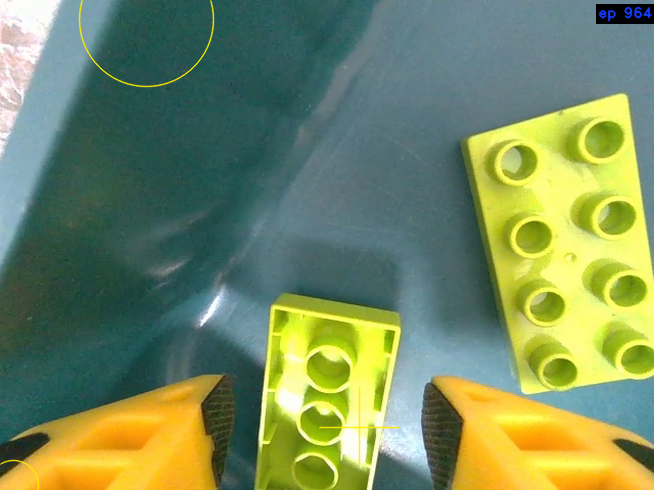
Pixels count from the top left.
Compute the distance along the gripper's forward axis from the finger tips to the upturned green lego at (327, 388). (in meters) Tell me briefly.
Looks like 0.005 metres.

